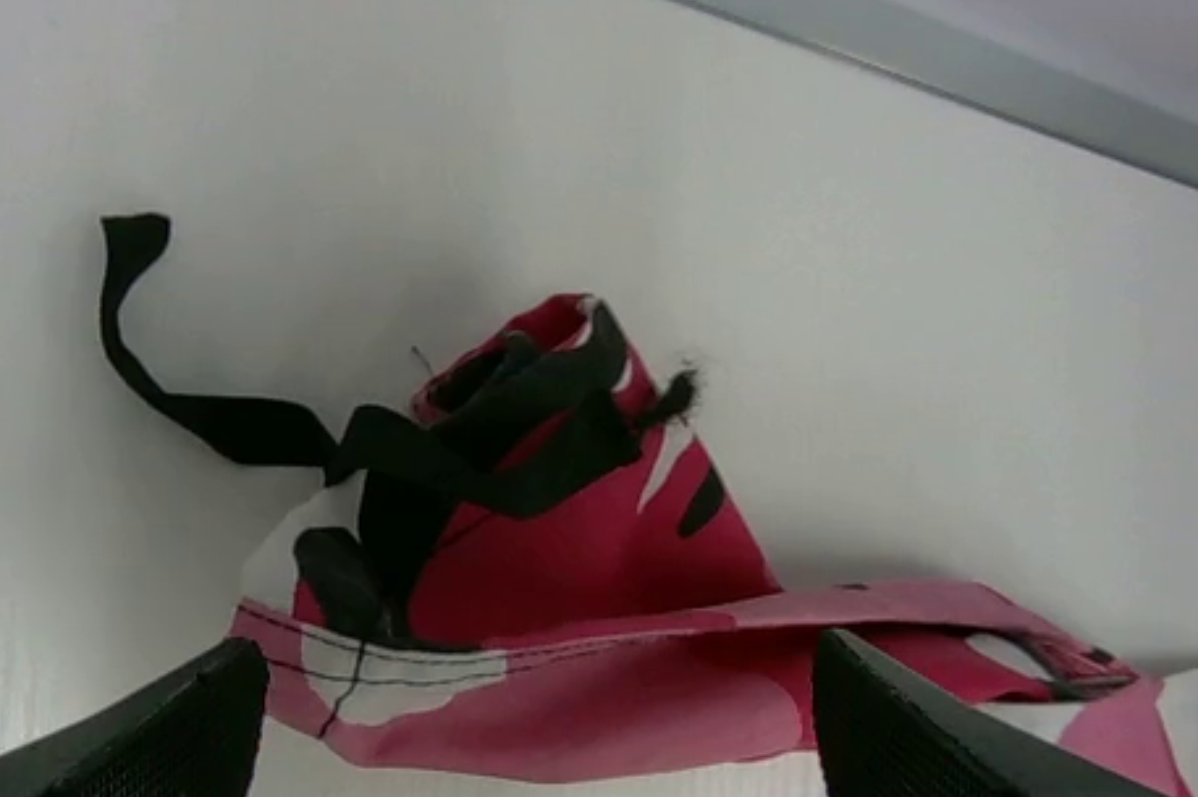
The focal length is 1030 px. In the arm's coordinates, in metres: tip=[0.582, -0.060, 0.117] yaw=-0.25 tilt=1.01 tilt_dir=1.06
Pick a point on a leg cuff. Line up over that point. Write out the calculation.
Leg cuff: at (499, 525)
Where the gripper would land: (459, 649)
Offset right in the image ≈ 0.017 m
Offset up in the image ≈ 0.024 m
Image right, in the arm's axes = (cos(yaw), sin(yaw)) = (cos(-0.25), sin(-0.25)) = (0.969, -0.247)
Image up, in the arm's axes = (-sin(yaw), cos(yaw)) = (0.247, 0.969)
Move = offset right × image right + offset up × image up = 0.017 × (0.969, -0.247) + 0.024 × (0.247, 0.969) = (0.022, 0.019) m
Target = tip + move = (0.582, -0.060) + (0.022, 0.019) = (0.604, -0.041) m
Distance to move = √(0.022² + 0.019²) = 0.029 m
Lined up before the move (within 0.02 m)? 0.029 ≥ 0.02, so no
